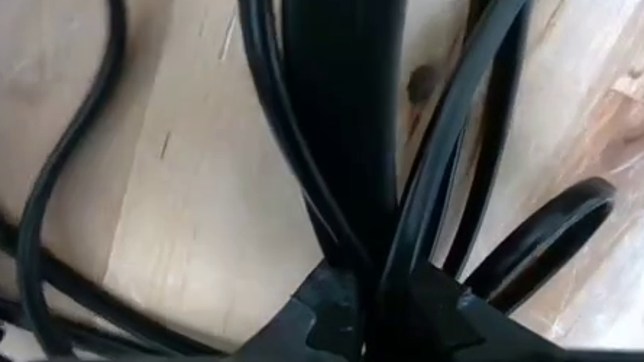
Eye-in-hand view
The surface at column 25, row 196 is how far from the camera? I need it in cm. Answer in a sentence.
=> That's 10.4 centimetres.
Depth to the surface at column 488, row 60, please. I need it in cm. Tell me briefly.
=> 8.9 centimetres or so.
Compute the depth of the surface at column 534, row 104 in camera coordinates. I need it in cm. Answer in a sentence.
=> It's 10.0 centimetres away.
